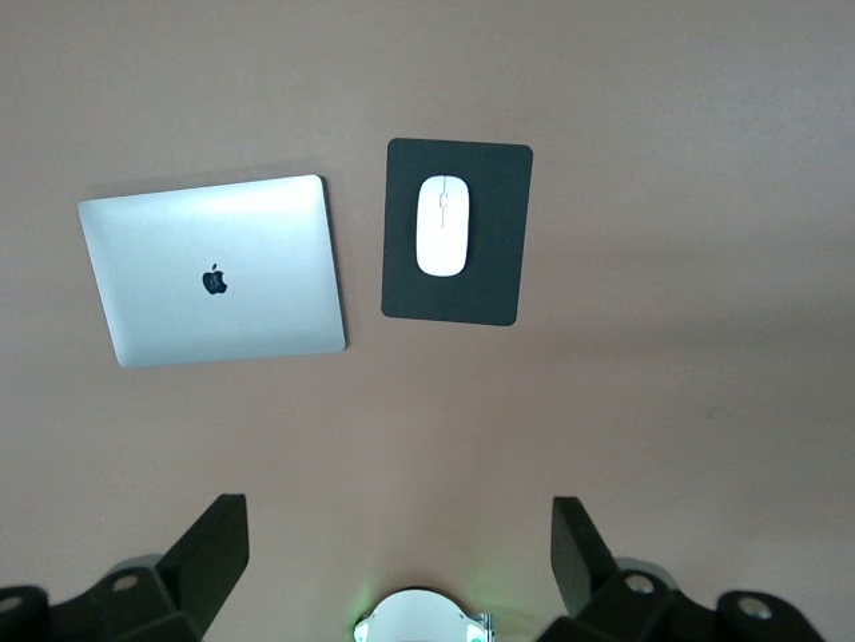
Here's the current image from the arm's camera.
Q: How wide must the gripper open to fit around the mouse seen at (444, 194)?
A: 5.7 cm
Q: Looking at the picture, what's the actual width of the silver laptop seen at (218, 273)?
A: 21.1 cm
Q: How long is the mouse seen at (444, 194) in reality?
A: 11.3 cm
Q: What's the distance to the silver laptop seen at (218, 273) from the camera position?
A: 62.7 cm
